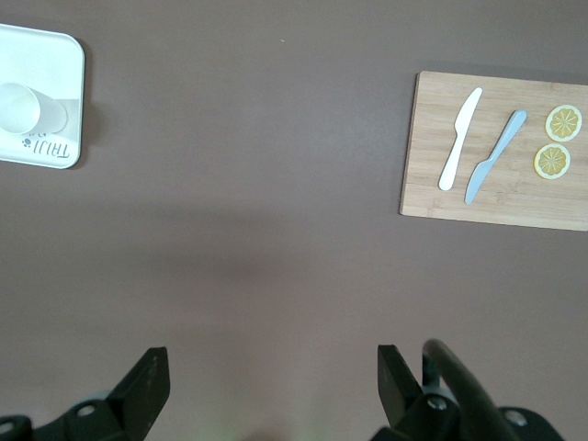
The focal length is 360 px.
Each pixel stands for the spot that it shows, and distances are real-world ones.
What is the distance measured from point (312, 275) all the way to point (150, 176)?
0.336 m

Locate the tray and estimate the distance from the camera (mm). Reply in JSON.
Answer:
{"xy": [55, 152], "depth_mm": 614}

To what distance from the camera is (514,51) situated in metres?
0.581

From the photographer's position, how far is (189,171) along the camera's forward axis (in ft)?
2.030

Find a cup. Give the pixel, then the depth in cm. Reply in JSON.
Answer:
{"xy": [18, 108], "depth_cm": 60.2}

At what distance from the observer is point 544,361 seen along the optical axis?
0.665m

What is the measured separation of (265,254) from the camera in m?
0.640

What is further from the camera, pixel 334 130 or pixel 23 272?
pixel 23 272

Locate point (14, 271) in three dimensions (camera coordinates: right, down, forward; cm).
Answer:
(-52.1, 9.2, 65.1)

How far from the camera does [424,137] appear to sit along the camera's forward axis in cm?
59.1

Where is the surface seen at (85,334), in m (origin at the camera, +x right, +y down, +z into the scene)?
(-0.399, 0.214, 0.669)

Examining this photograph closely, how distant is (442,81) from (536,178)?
0.231 metres

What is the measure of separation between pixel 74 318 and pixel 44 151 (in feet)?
1.018

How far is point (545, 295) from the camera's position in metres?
0.645

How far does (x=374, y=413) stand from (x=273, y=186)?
1.579ft

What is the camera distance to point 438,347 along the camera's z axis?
0.374 ft

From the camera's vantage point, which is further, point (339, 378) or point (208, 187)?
point (339, 378)

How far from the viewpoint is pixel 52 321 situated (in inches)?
26.18
